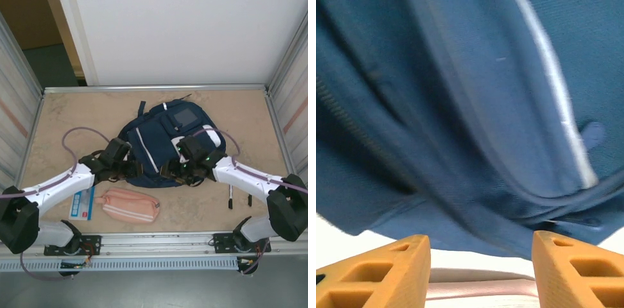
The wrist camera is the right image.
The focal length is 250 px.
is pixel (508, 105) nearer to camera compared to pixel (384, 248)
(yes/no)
No
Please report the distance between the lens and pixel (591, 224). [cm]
17.0 cm
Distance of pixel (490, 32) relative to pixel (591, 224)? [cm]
14.1 cm
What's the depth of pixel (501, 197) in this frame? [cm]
13.8 cm
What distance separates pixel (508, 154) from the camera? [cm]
12.7 cm
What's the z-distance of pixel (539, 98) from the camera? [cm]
12.6 cm
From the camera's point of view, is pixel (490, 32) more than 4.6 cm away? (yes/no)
Yes
